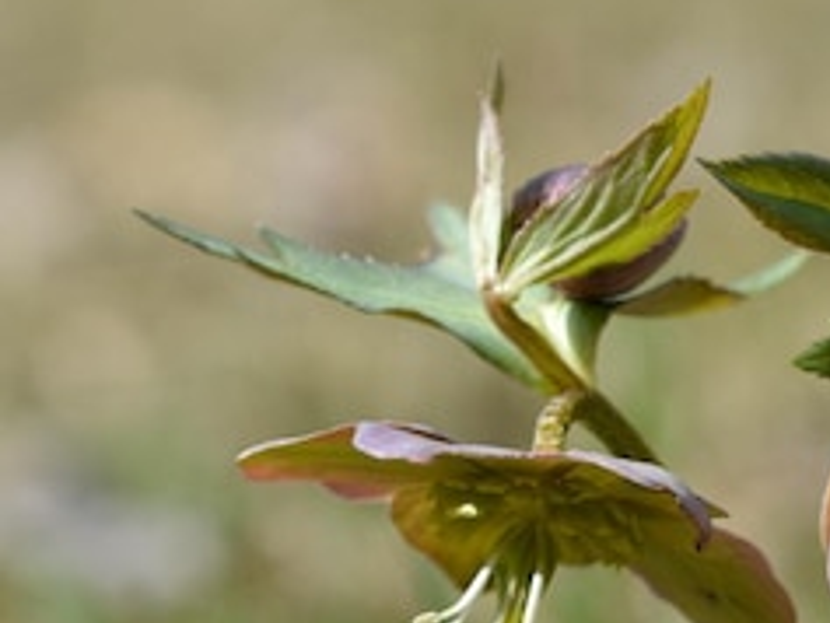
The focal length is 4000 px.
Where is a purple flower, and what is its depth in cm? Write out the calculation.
Pixel: (541, 533)
Edge pixels: (253, 449), (793, 610)
Apparent size = √((793 - 253)² + (610 - 449)²) = 563 px
Real size ≈ 3.7 cm
Distance = focal length · real size / apparent size = 4000 · 3.7 / 563 = 26.3 cm
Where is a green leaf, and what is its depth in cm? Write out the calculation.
Pixel: (372, 281)
Edge pixels: (138, 211), (534, 372)
Apparent size = √((534 - 138)² + (372 - 211)²) = 427 px
Real size ≈ 2.9 cm
Distance = focal length · real size / apparent size = 4000 · 2.9 / 427 = 27.2 cm
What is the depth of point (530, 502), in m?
0.262
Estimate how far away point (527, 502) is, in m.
0.262
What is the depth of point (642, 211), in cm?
26.1
